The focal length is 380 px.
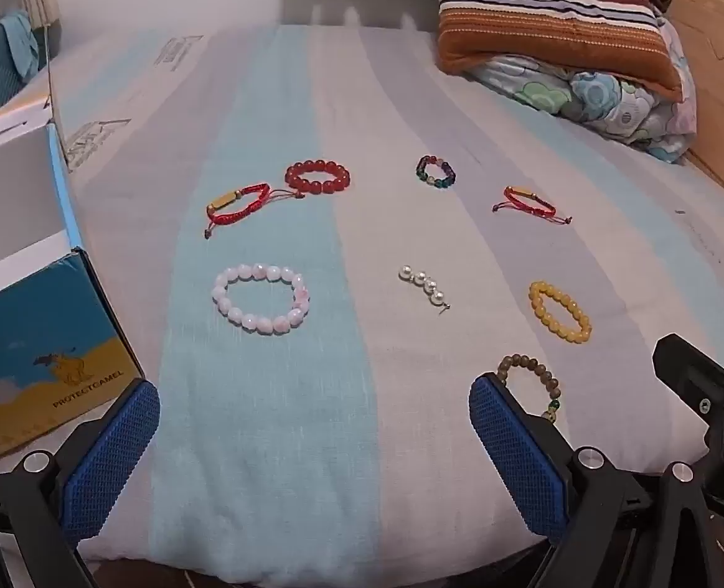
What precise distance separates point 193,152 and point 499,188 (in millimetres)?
398

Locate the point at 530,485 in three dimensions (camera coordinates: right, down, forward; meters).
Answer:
(0.039, 0.043, 0.073)

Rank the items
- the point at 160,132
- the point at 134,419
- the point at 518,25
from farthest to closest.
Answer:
the point at 518,25 → the point at 160,132 → the point at 134,419

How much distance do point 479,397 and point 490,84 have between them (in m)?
0.997

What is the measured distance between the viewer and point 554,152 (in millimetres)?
609

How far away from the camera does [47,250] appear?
0.927ft

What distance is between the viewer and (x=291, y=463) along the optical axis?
21.1 cm

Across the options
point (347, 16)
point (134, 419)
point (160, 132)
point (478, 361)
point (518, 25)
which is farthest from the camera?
point (347, 16)

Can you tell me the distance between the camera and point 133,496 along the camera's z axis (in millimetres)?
176

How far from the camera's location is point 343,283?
312 mm

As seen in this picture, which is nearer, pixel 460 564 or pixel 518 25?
pixel 460 564

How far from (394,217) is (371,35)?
0.947 m

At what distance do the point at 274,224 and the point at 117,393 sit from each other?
0.683 feet

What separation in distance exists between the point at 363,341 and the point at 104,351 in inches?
6.92

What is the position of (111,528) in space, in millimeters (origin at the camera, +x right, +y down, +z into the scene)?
(-144, 145, 161)

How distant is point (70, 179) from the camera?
0.368 metres

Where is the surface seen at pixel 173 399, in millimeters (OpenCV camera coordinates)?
(-121, 70, 221)

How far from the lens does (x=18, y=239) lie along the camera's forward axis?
26.9 centimetres

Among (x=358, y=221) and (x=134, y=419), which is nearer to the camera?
(x=134, y=419)

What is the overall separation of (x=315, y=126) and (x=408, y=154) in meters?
0.150

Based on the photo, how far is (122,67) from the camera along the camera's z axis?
71.6cm

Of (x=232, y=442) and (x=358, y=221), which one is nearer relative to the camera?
(x=232, y=442)

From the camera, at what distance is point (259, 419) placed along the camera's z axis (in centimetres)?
22.5
